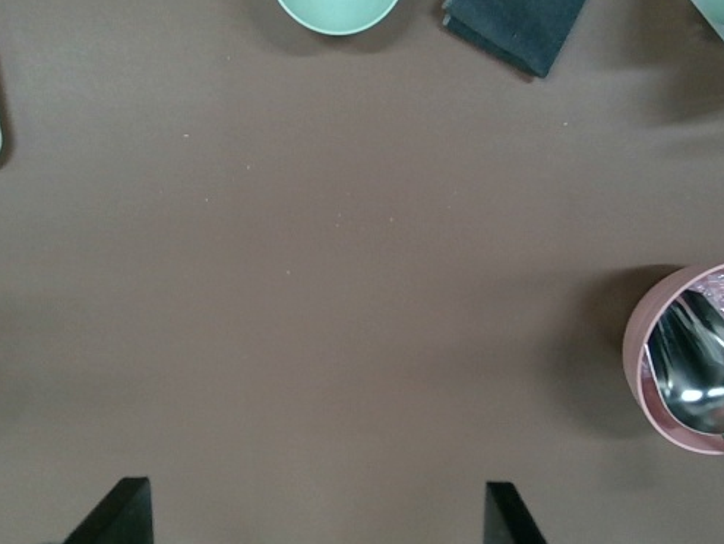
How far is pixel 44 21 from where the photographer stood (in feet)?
1.703

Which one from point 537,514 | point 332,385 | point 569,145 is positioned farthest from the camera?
point 537,514

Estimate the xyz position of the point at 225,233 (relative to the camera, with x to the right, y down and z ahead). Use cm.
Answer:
(-13.7, -3.9, 57.1)

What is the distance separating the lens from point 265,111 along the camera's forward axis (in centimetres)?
54.8

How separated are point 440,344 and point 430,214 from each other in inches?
5.56

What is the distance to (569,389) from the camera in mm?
630

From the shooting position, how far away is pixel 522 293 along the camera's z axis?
0.603 metres

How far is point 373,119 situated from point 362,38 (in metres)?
0.074

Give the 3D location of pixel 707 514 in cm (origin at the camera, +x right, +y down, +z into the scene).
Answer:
(42.2, 29.6, 67.7)

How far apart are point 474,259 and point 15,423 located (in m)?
0.523

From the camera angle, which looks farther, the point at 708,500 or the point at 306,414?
the point at 708,500

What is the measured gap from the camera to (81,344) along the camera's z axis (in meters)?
0.587

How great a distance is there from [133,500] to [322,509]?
1.823 ft

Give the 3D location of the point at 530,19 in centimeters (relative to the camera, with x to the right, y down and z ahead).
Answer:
(15.6, -23.4, 53.1)

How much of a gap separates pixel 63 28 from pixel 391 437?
524mm

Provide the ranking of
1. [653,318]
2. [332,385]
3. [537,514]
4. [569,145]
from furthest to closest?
[537,514] > [332,385] > [569,145] > [653,318]

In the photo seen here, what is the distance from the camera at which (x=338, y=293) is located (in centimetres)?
59.1

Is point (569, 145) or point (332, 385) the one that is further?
point (332, 385)

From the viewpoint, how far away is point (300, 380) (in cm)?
61.0

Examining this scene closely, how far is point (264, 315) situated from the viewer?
1.942 feet

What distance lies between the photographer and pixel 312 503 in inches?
25.31

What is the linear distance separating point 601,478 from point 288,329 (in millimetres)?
409
